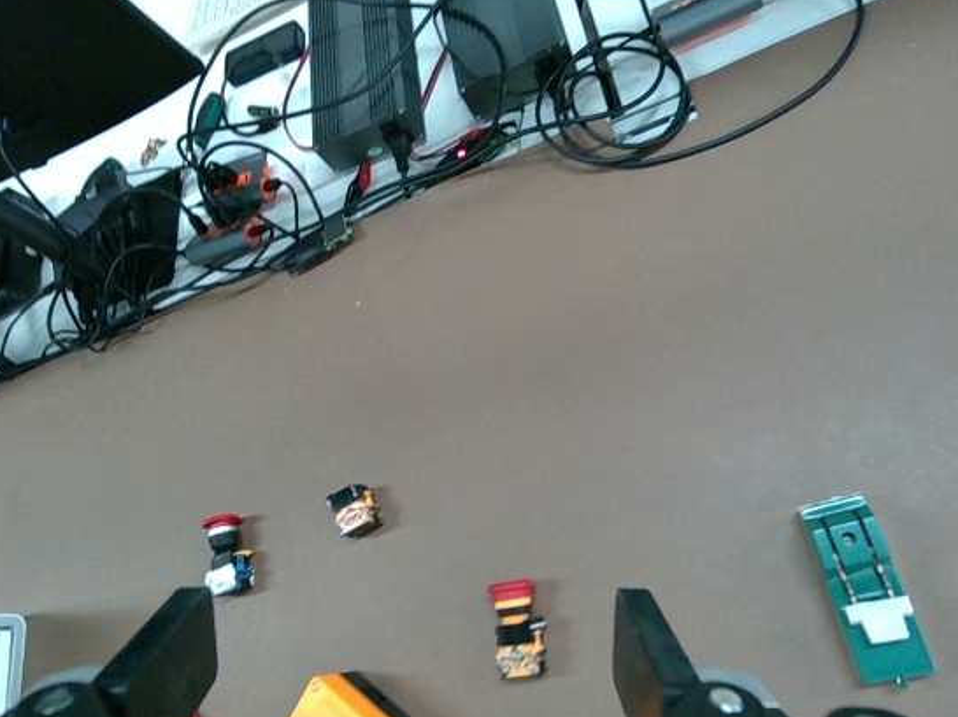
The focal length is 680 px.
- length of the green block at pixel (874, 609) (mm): 124
